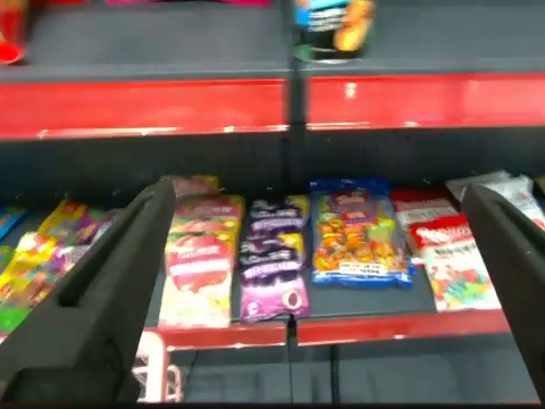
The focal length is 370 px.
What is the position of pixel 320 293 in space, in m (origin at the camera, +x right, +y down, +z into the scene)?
(0.080, 0.148, 0.605)

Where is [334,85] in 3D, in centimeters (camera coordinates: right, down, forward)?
(4.7, -8.9, 27.6)

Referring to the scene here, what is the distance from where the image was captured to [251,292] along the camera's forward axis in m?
0.60

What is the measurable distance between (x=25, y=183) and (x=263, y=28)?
0.64 meters

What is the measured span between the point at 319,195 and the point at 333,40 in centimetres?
44.9

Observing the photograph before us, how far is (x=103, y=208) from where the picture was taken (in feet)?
2.53

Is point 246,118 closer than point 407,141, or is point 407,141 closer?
point 246,118

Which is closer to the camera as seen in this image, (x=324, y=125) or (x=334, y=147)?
(x=324, y=125)

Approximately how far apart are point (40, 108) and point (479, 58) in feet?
1.13

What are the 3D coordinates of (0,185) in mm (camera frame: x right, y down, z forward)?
(-531, -36, 747)

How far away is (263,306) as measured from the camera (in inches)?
22.97

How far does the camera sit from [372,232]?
0.65 meters

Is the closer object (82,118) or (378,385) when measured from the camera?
(82,118)

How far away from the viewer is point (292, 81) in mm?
282

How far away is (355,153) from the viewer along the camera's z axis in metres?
0.72

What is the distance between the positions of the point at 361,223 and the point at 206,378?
0.55 m

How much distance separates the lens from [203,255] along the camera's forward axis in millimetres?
629

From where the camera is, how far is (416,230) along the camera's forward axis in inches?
25.46

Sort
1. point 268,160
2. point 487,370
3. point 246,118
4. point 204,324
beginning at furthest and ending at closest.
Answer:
point 487,370
point 268,160
point 204,324
point 246,118

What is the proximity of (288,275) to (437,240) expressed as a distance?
0.27m

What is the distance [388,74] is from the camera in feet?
0.90

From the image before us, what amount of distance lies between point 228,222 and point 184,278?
0.441 feet

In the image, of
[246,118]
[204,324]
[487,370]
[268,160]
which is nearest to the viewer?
[246,118]
